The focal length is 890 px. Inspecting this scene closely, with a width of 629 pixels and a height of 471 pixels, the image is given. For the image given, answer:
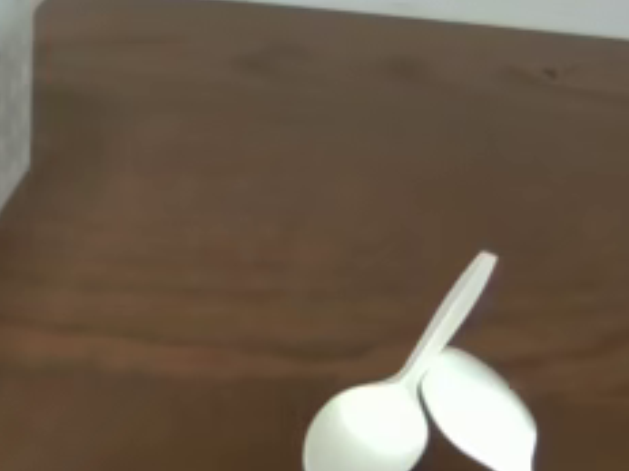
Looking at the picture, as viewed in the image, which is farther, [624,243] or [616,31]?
[616,31]

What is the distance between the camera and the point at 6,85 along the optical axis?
1.167ft

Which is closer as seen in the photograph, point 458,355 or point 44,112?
point 458,355

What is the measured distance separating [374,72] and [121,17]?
0.17m

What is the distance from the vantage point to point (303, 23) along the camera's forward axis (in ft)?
1.95

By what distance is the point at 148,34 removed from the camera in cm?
55.1

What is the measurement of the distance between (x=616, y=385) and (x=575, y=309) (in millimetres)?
44

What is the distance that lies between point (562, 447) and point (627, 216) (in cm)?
16.7

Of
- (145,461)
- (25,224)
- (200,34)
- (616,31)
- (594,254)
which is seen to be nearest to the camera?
(145,461)

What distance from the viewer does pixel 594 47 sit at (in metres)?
0.61

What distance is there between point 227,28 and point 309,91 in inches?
3.64

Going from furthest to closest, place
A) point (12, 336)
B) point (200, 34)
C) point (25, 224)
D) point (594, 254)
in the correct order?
point (200, 34) > point (594, 254) > point (25, 224) > point (12, 336)

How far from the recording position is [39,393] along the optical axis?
0.32 meters

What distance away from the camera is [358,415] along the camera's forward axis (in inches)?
12.56

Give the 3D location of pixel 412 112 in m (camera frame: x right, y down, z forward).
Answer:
(0.057, -0.071, 0.508)

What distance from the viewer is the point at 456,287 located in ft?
1.27

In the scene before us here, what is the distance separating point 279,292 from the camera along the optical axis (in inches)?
14.64

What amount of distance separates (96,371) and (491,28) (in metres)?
0.41

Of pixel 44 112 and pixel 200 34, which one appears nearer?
pixel 44 112

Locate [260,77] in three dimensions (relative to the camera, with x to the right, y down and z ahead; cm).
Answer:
(-3.2, -9.4, 52.1)

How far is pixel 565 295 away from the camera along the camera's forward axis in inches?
15.47

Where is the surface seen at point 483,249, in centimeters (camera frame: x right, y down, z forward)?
(7.9, 0.6, 41.2)

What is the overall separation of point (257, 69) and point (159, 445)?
0.932 feet
